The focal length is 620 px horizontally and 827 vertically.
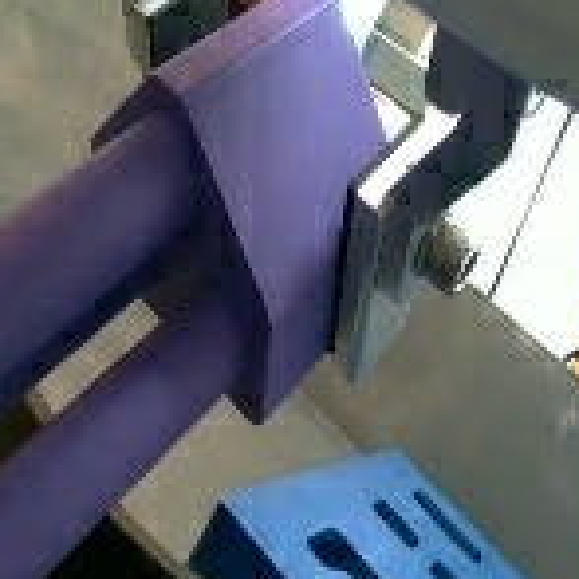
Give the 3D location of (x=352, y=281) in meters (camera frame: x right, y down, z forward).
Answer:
(0.011, -0.001, 0.114)

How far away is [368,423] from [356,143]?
0.433 meters

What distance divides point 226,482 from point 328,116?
23.9 centimetres

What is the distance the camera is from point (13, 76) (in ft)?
1.332

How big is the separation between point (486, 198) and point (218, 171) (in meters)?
2.035

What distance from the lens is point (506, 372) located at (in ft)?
1.705

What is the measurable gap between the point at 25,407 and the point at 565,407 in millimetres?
463

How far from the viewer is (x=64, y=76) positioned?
45.7cm

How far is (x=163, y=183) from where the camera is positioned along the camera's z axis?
0.102 metres

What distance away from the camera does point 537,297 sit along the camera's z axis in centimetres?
224.5

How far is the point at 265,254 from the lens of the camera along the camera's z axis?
0.352 ft

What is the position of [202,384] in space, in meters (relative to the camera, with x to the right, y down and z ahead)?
(-0.016, 0.013, 0.110)

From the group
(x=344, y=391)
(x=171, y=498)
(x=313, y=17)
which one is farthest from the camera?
(x=344, y=391)

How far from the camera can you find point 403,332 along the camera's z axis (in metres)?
0.547

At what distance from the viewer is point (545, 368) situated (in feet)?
1.684

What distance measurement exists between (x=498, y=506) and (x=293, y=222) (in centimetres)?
44.3

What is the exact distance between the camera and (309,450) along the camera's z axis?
457mm

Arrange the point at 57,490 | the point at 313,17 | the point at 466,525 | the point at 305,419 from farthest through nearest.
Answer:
the point at 305,419 > the point at 466,525 > the point at 313,17 > the point at 57,490

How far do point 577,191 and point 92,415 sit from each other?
2.432 meters

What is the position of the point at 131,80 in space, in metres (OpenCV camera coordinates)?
(-0.139, -0.137, 0.545)

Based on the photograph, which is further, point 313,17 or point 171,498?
point 171,498

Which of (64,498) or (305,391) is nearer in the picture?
(64,498)

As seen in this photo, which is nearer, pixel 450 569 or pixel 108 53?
pixel 450 569
